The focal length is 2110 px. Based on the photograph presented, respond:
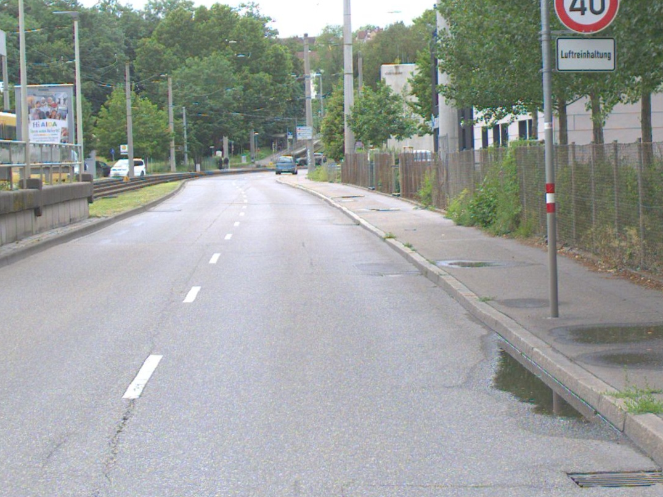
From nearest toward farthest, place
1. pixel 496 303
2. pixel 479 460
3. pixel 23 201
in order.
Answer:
pixel 479 460
pixel 496 303
pixel 23 201

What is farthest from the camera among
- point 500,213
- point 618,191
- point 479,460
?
point 500,213

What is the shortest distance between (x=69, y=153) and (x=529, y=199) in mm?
11009

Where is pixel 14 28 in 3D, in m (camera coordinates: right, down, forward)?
(-5.24, -3.60, 34.71)

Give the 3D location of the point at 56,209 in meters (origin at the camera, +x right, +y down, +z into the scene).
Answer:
(-5.26, -0.75, 40.43)

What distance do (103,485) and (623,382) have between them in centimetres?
486

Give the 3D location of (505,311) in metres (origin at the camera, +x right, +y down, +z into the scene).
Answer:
(1.74, 0.62, 21.08)

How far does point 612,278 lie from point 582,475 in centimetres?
1448

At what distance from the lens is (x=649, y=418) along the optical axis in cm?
1225

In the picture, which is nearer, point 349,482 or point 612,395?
point 349,482

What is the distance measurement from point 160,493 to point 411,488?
4.12ft

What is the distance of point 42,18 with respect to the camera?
132 ft

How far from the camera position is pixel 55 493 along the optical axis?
10410 millimetres

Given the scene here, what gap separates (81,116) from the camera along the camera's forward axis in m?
51.8

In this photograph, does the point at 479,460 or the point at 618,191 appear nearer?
the point at 479,460

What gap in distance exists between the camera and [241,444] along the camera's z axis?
12.2m

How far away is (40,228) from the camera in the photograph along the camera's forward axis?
1512 inches

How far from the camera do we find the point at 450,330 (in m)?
20.2

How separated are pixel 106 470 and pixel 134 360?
5708 mm

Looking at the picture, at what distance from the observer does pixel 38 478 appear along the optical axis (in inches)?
426

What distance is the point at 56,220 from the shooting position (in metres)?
40.7

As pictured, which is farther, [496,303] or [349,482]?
[496,303]

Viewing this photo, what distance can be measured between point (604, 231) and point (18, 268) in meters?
8.52
